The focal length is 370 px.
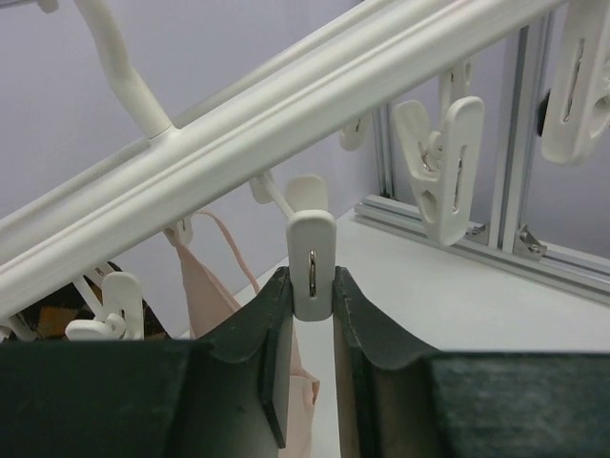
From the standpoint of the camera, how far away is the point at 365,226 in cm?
80.0

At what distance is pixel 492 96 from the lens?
0.642 metres

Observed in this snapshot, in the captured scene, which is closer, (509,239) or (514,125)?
(514,125)

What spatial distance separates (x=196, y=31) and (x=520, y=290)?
61.4 cm

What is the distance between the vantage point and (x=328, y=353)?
1.807 ft

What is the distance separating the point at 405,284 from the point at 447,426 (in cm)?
63.0

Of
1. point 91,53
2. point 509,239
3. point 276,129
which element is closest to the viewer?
point 276,129

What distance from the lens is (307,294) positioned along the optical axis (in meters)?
0.124

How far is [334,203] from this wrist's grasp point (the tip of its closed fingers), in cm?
68.2

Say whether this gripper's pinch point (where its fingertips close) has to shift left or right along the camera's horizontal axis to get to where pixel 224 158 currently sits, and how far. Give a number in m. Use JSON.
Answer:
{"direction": "left", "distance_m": 0.027}

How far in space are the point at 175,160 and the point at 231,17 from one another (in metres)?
0.511

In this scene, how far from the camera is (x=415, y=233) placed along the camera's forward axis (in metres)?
0.726

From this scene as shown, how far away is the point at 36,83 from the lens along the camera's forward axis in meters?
0.406

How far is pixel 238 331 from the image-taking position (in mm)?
84

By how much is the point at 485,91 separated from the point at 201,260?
57.3 centimetres

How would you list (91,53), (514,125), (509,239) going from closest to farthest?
1. (91,53)
2. (514,125)
3. (509,239)

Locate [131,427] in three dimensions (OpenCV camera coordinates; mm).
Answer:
(-15, 16, 30)

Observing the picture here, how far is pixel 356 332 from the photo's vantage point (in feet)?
0.275

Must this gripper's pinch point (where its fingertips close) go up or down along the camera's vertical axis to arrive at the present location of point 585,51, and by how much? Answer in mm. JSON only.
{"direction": "up", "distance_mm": 77}

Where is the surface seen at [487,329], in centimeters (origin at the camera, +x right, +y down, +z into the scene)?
(25.5, 14.4, 53.1)

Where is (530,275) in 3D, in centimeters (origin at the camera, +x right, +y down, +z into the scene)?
(35.4, 7.3, 59.2)

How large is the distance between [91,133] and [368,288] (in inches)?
18.59

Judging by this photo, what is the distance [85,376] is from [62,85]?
0.504m

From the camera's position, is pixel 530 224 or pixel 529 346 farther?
pixel 530 224

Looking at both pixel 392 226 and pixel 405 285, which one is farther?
pixel 392 226

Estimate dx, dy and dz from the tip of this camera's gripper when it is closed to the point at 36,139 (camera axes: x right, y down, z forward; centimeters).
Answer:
(-31.2, -12.1, 27.0)

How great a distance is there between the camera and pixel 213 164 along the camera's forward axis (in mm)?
114
